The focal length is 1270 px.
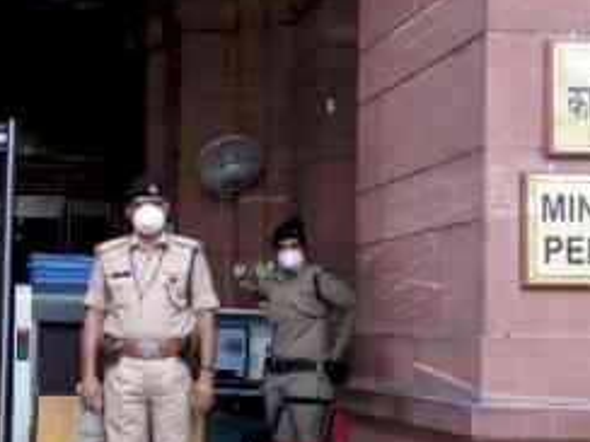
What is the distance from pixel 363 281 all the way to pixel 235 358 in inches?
118

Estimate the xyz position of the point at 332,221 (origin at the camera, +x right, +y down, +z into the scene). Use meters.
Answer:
(0.24, 0.00, 8.93)

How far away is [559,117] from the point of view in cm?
468

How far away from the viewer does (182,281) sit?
562 cm

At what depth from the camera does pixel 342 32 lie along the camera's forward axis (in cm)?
896

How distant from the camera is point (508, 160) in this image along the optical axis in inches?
184

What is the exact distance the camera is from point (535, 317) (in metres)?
4.62

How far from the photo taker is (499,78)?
4.67m

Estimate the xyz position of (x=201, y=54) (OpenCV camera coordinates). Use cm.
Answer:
(-71, -126, 969)

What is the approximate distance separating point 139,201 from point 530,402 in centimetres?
199

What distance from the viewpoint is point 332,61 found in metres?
8.96

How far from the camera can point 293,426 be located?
7158mm

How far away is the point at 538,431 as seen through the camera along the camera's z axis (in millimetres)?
4463

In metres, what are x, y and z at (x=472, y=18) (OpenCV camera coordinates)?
(0.62, -0.73, 4.80)
